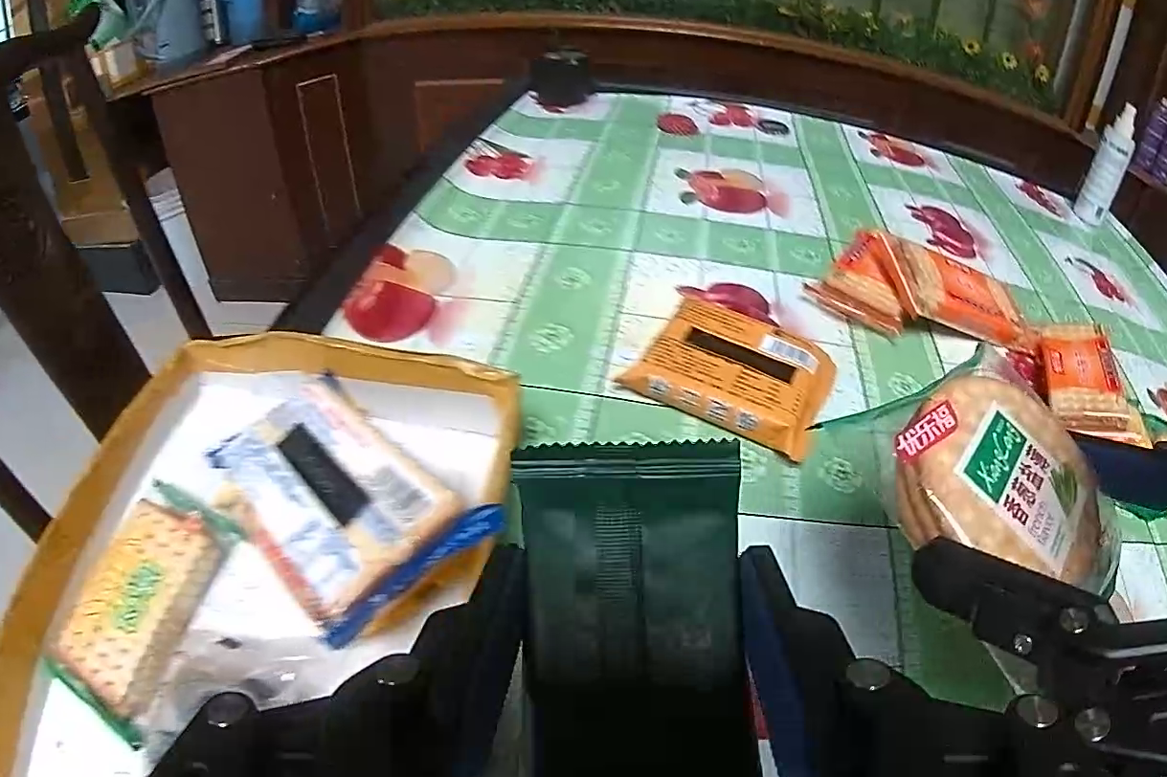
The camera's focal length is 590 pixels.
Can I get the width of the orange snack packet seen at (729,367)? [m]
Around 0.089 m.
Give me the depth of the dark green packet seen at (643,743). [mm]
Around 105 mm.
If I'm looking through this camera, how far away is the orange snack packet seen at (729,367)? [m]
Around 0.283 m.
